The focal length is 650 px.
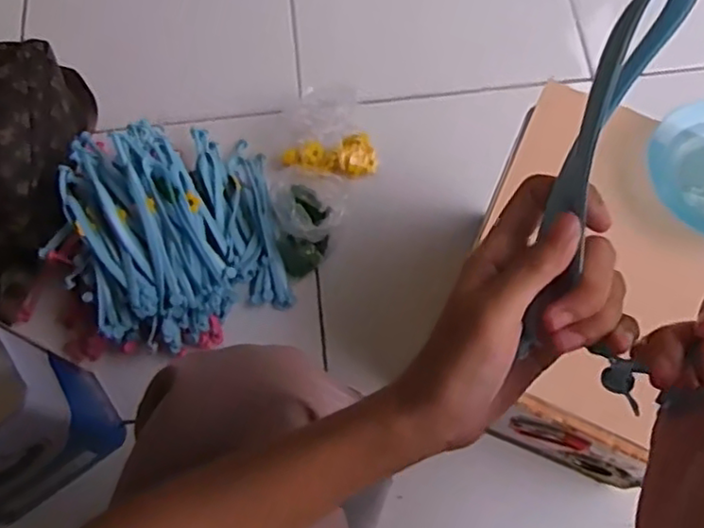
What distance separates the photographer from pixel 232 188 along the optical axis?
0.80 metres

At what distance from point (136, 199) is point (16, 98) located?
193 millimetres

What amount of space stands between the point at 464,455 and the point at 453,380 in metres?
0.47

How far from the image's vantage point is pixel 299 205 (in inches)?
29.08

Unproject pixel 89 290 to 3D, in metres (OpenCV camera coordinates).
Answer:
(-0.292, 0.029, 0.712)

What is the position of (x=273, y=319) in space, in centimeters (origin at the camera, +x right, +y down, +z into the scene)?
(-9.4, 6.7, 77.4)

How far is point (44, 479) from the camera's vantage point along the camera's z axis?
63.6cm

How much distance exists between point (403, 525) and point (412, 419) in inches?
17.84

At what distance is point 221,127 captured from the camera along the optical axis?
83.8cm

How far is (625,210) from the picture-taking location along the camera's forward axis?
1.844 feet

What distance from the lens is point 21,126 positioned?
0.71 meters

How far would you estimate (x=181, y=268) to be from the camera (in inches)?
27.23

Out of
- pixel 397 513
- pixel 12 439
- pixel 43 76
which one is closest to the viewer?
pixel 12 439

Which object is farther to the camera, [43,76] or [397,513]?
[43,76]

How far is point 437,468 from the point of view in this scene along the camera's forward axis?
0.70 meters

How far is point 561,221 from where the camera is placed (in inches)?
10.47

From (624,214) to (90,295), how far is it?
21.14 inches

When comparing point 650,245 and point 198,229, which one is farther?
point 198,229

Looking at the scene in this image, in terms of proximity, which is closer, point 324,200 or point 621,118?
point 621,118

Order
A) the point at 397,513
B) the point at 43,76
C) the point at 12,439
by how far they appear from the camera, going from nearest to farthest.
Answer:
the point at 12,439 < the point at 397,513 < the point at 43,76

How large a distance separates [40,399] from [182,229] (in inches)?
9.38

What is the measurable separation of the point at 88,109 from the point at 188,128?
0.14m

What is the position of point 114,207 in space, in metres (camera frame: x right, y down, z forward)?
(-0.255, -0.061, 0.692)
